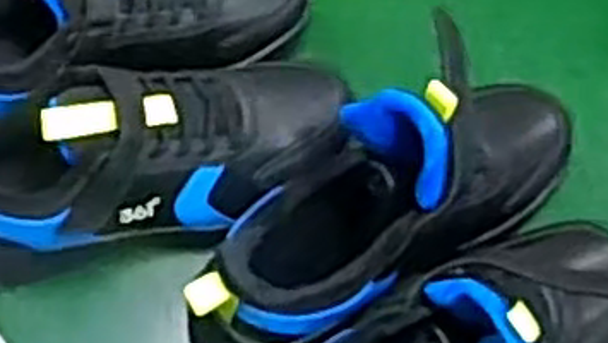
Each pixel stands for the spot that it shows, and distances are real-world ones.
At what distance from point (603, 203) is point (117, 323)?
323mm

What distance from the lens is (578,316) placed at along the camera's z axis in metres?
0.664

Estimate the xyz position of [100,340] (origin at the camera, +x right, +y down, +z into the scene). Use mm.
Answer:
(-128, 106, 707)

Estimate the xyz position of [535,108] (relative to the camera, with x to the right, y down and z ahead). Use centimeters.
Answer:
(14.1, -3.9, 71.9)

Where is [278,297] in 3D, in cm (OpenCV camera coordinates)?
(-1.4, 6.6, 60.7)

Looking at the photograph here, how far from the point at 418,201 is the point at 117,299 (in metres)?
0.226

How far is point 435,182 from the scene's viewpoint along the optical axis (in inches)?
23.76

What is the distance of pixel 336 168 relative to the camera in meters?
0.659

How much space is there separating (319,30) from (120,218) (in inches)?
8.93

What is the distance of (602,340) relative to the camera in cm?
67.2

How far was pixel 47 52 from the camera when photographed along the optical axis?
0.657 m

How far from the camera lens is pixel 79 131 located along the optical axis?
61.7cm

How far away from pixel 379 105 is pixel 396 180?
5.0 centimetres

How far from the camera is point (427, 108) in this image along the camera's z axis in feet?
1.968

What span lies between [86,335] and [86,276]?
4.0 centimetres

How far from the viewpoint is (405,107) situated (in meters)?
0.605

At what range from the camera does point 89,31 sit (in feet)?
2.177

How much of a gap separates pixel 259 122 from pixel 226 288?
125 mm
